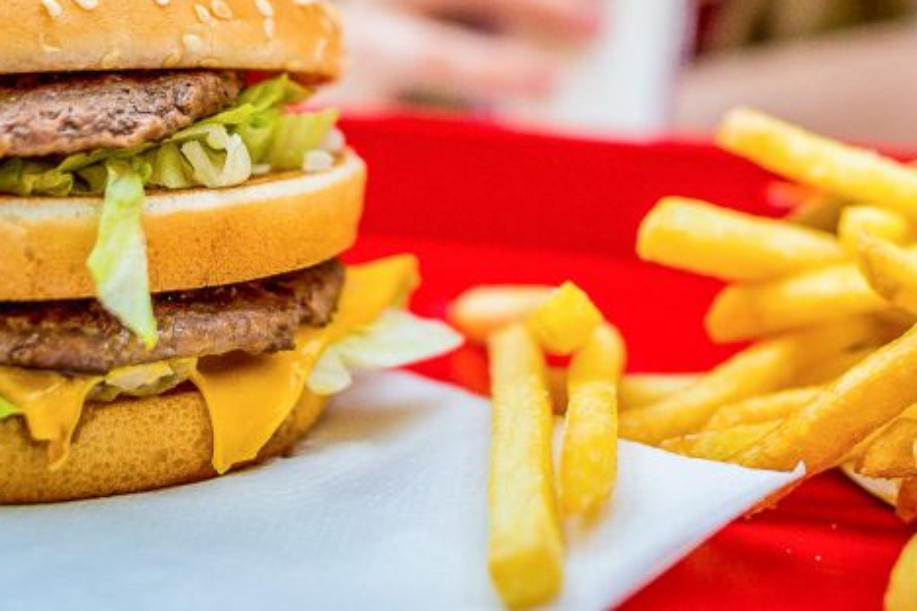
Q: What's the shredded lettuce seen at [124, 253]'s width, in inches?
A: 0.3 inches.
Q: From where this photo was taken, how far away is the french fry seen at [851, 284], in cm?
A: 28.8 centimetres.
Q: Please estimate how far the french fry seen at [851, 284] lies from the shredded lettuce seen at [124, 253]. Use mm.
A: 105 millimetres.
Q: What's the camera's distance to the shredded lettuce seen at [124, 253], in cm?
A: 26.3 centimetres.
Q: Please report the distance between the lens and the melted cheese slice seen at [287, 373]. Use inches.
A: 11.2 inches.
